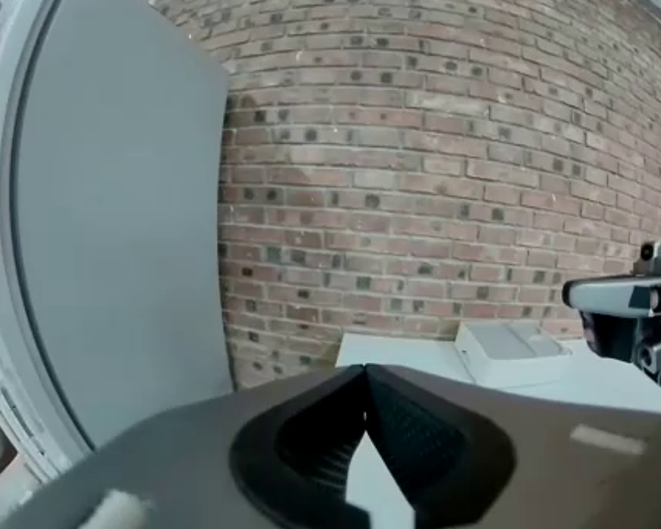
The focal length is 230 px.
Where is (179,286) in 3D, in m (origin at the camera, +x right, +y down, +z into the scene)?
(-0.368, 0.054, 0.535)

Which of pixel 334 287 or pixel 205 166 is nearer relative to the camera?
pixel 205 166

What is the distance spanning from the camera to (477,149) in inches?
20.75

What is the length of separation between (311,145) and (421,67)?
39.1 cm

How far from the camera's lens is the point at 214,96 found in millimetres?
521

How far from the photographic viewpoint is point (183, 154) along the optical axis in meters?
0.482

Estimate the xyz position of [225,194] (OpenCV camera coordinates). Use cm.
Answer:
(-33.2, -21.5, 70.5)

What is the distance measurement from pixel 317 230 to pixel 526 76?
2.659 feet

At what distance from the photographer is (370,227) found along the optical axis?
0.639 metres

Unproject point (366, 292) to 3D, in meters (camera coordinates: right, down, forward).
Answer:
(0.106, 0.083, 0.685)

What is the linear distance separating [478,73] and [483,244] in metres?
0.513

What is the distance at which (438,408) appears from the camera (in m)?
0.059

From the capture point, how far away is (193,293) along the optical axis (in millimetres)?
589

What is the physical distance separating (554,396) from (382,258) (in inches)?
23.31

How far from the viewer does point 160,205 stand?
45.0 centimetres

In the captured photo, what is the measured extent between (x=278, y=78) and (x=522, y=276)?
0.964 metres

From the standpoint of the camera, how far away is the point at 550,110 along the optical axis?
441mm

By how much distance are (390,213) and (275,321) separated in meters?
0.503

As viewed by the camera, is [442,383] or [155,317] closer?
[442,383]

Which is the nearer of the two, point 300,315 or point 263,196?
point 263,196

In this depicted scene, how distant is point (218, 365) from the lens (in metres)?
0.711
